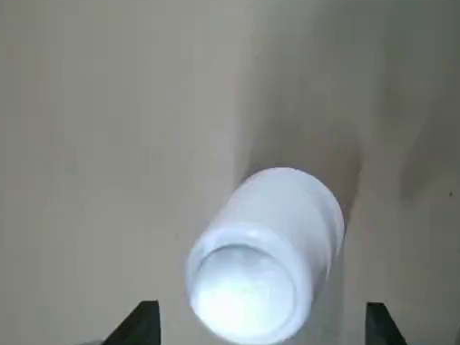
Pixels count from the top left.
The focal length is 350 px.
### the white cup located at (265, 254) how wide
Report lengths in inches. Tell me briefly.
The real width of the white cup located at (265, 254) is roughly 2.1 in.

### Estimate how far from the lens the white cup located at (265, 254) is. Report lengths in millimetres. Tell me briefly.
The estimated depth of the white cup located at (265, 254) from the camera is 135 mm.

